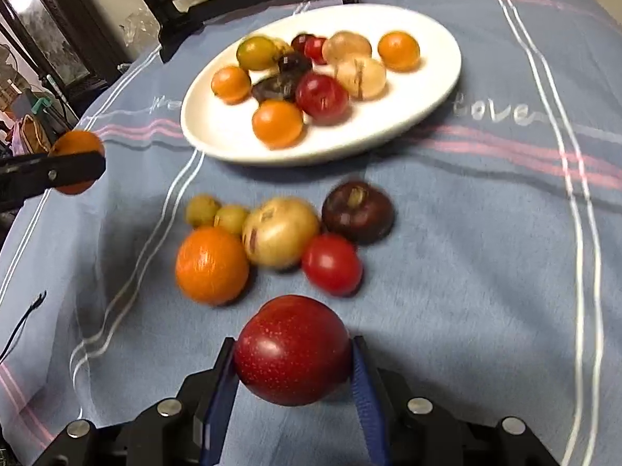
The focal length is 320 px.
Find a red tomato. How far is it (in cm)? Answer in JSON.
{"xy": [331, 263], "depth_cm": 15.8}
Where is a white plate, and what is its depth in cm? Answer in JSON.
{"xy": [217, 128], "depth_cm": 26.7}
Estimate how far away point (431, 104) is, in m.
0.172
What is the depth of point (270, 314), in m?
0.108
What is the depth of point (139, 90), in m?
0.419
